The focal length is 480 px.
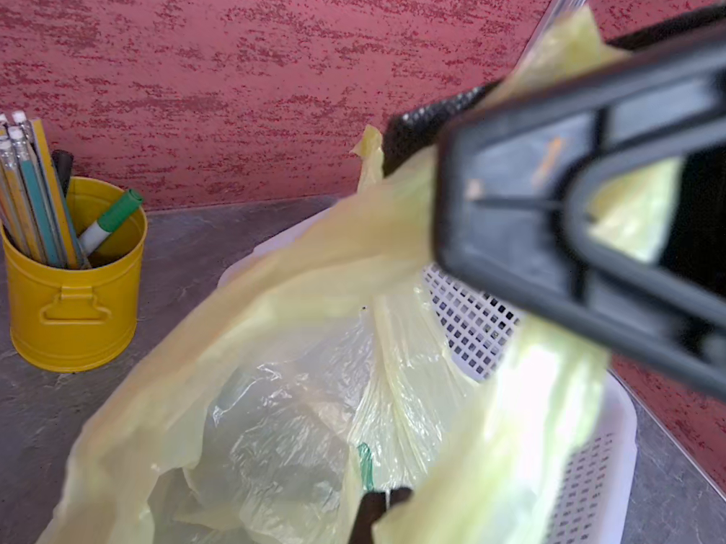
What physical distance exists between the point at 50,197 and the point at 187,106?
0.672ft

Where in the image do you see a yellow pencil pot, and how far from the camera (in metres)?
(73,288), 0.346 metres

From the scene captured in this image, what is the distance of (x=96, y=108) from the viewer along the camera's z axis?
0.458 m

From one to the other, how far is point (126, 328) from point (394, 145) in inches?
15.47

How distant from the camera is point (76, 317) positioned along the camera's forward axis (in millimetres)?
368

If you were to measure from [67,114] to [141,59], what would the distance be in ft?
0.268

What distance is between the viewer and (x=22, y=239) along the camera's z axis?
336mm

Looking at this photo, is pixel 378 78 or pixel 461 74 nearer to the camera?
pixel 378 78

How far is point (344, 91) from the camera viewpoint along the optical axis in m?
0.599

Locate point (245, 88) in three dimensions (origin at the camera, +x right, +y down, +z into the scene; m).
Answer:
(-0.126, -0.187, 0.523)

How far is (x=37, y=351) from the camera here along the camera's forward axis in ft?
1.295

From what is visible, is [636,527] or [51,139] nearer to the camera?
[51,139]

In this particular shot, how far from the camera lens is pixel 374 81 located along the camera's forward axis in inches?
24.09

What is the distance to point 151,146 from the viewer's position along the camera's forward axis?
20.32 inches

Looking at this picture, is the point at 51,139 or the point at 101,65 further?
the point at 51,139

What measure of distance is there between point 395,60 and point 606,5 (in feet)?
1.101

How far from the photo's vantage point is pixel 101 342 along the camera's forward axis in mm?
404

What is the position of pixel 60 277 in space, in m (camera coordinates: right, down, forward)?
(-0.202, 0.002, 0.339)
